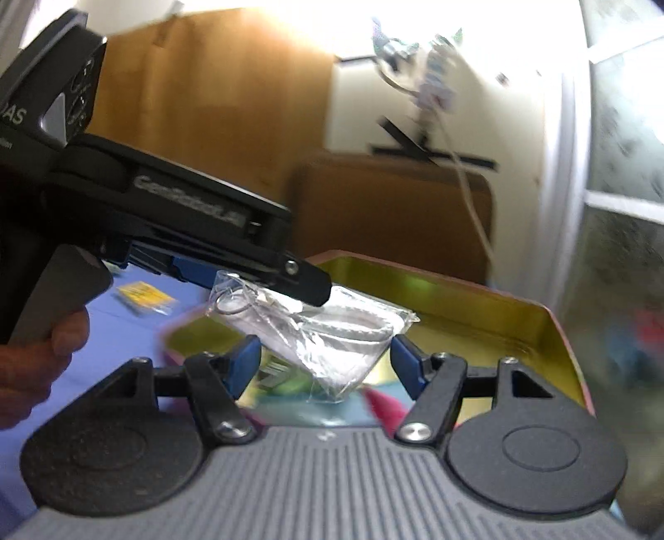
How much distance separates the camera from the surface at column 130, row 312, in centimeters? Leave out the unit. 32.6
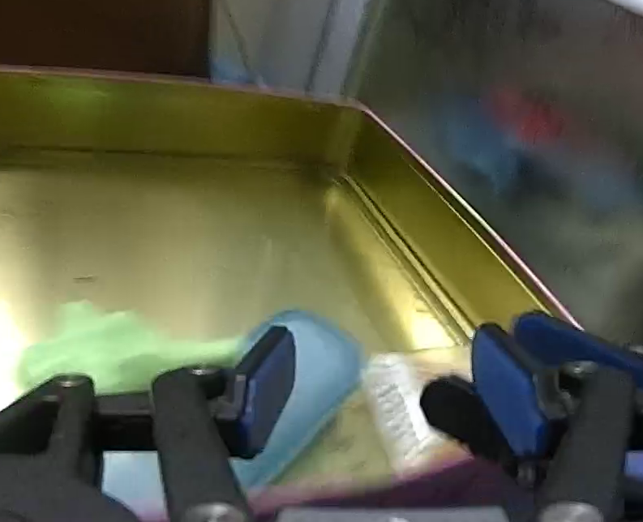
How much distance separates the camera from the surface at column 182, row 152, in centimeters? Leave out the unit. 42.8
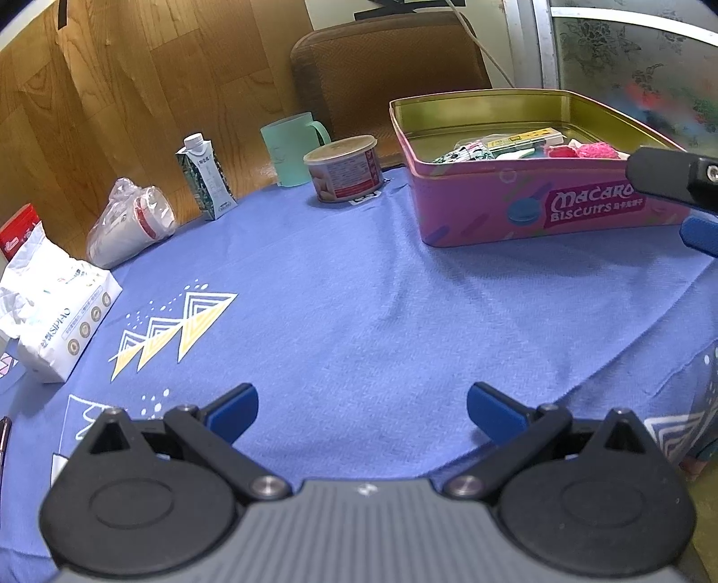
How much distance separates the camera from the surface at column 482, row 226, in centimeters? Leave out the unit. 23.4
